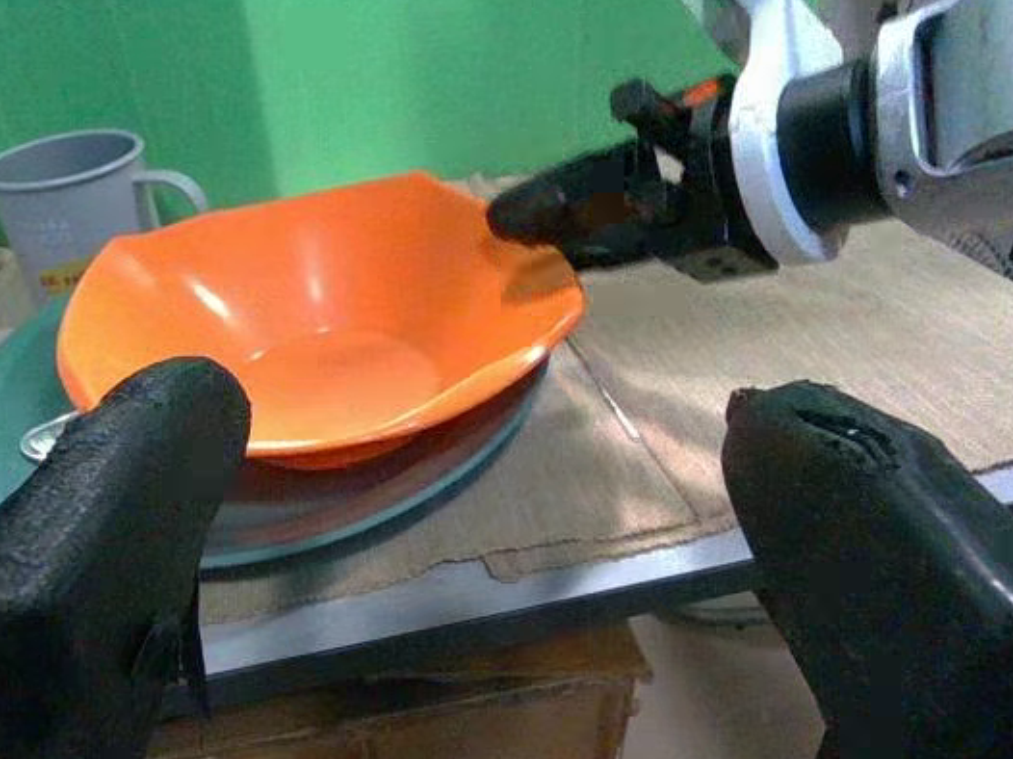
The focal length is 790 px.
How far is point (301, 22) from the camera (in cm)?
46.9
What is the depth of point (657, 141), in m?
0.242
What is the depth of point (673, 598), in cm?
25.8
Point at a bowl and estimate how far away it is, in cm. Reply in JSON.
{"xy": [366, 309], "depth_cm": 36.7}
